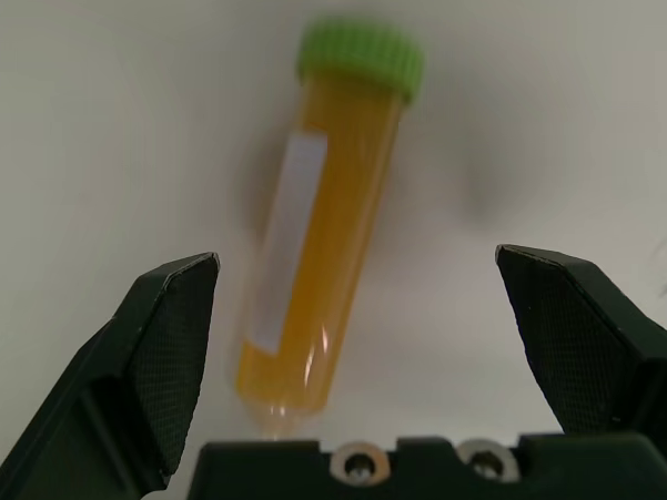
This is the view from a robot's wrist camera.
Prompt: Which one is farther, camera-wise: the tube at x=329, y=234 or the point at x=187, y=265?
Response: the tube at x=329, y=234

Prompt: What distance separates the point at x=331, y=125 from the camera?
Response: 11.2 centimetres

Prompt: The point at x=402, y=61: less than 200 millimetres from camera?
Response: yep

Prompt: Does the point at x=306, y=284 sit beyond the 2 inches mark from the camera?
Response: yep

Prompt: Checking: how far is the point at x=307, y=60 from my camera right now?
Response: 11.4 centimetres

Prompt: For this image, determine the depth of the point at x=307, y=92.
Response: 11.6 centimetres

